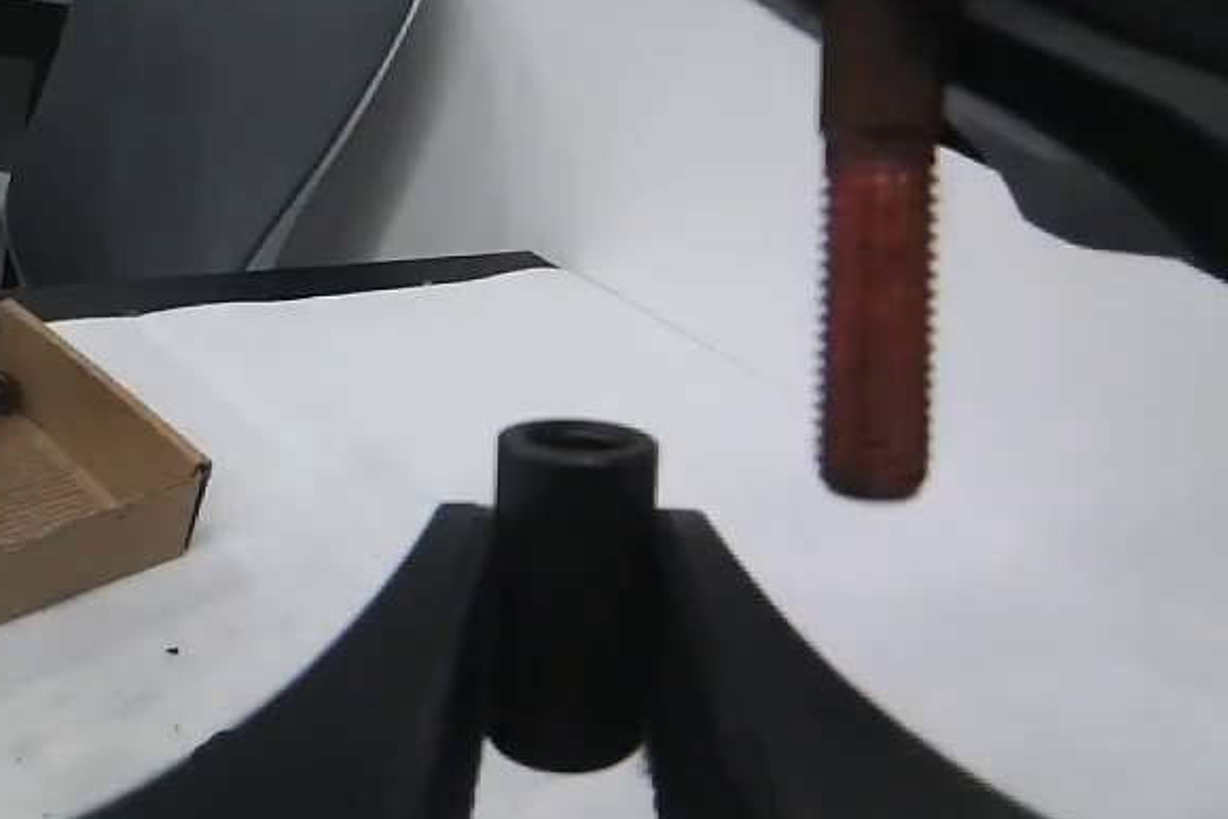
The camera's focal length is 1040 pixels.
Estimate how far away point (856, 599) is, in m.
0.514
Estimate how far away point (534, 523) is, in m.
0.102
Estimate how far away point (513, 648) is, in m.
0.105
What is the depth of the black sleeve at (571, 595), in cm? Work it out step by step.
Physical size ≈ 3.6 cm
Endpoints: (571, 420), (571, 773)
Apparent size = 773 - 420 = 353 px
Depth = focal length · physical size / apparent size = 1040 · 3.6 / 353 = 10.6 cm
